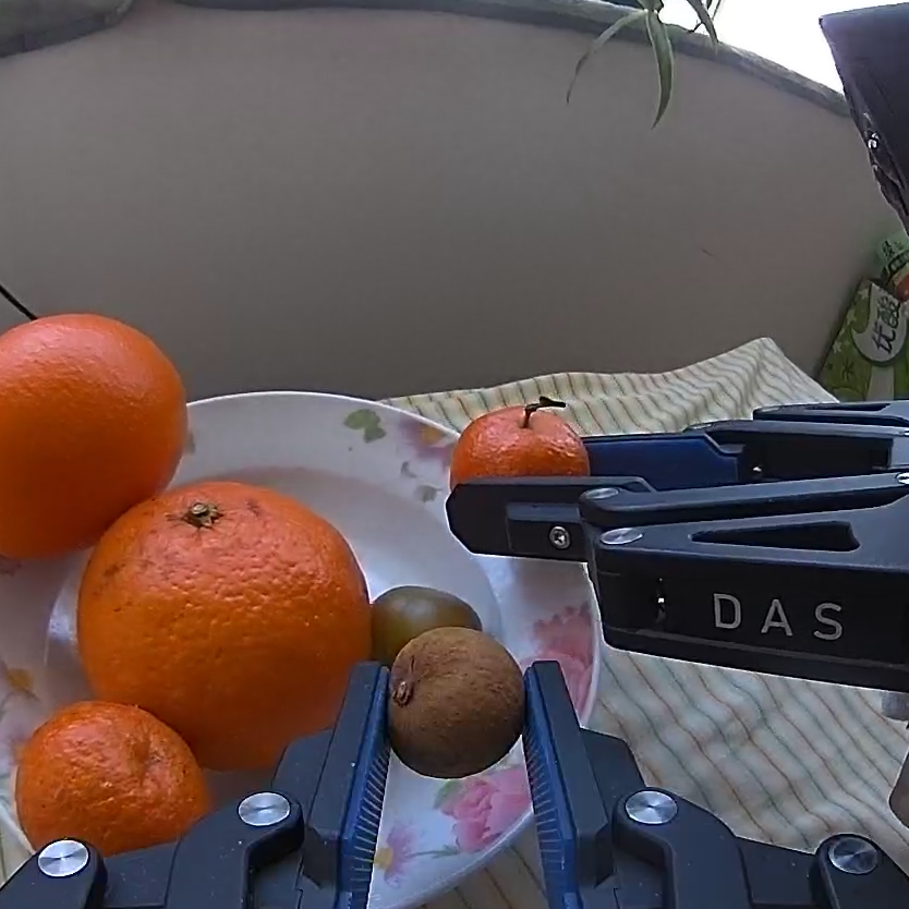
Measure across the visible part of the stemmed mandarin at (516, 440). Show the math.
Real size: about 3.2 cm
Endpoints: (454, 447), (579, 435)
Size in pixels = sqrt((579 - 454)^2 + (447 - 435)^2) = 126 px
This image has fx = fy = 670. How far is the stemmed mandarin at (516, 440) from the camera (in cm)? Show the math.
Distance from the camera = focal length * real size / size in pixels = 670 * 3.2 / 126 = 17.0 cm
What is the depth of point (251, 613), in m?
0.13
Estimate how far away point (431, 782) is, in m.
0.15
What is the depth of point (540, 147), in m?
0.39
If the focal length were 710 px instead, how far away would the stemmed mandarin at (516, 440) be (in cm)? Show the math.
Distance from the camera = focal length * real size / size in pixels = 710 * 3.2 / 126 = 18.0 cm
